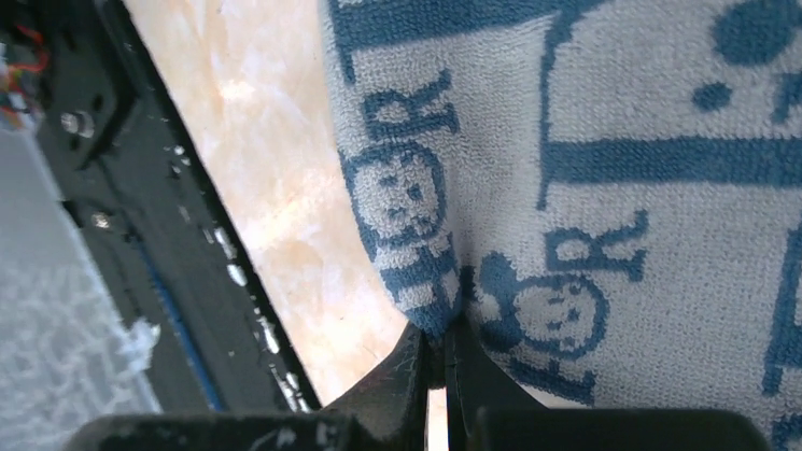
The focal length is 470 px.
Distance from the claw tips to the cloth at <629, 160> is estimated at 8 cm.
